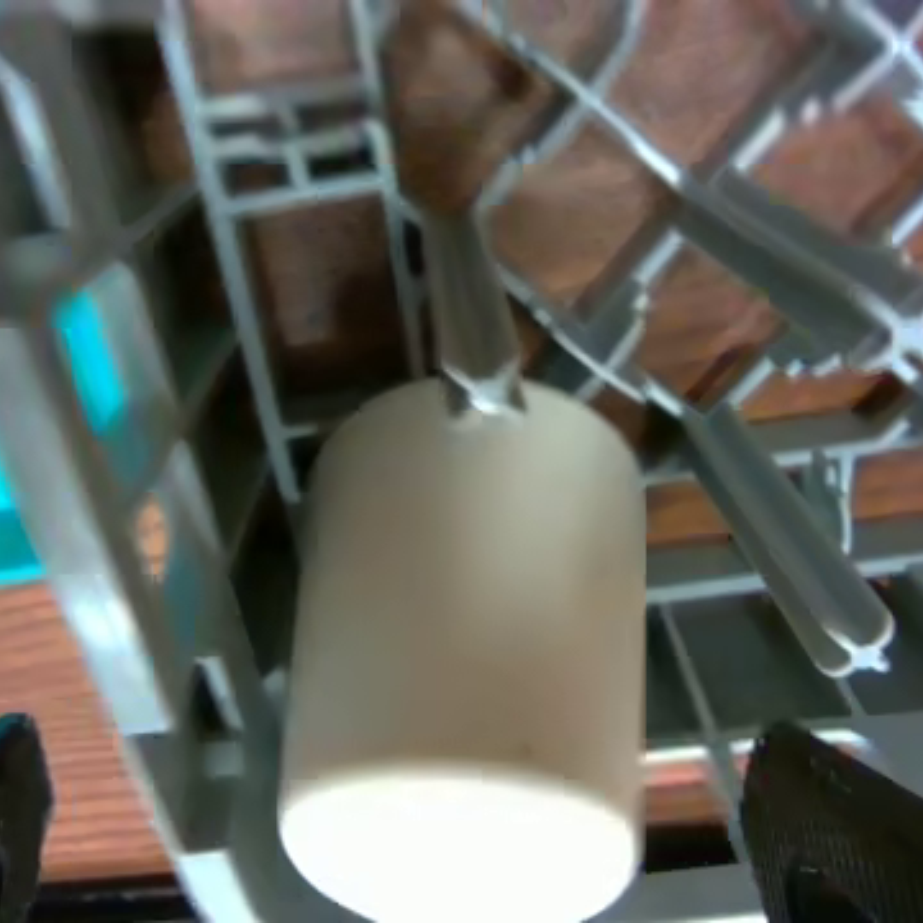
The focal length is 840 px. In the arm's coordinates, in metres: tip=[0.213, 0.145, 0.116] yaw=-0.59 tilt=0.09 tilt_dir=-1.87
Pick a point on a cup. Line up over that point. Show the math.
Cup: pixel (462, 616)
Where the gripper would land: (386, 531)
Offset right in the image ≈ 0.011 m
Offset up in the image ≈ -0.006 m
Image right, in the arm's axes = (cos(yaw), sin(yaw)) = (cos(-0.59), sin(-0.59)) = (0.831, -0.556)
Image up, in the arm's axes = (-sin(yaw), cos(yaw)) = (0.556, 0.831)
Move = offset right × image right + offset up × image up = 0.011 × (0.831, -0.556) + (-0.006) × (0.556, 0.831) = (0.006, -0.011) m
Goal = tip + move = (0.213, 0.145) + (0.006, -0.011) = (0.219, 0.134) m
Length of the move = √(0.006² + (-0.011)²) = 0.013 m
Lined up to begin with (within 0.02 m)? 0.013 < 0.02, so yes
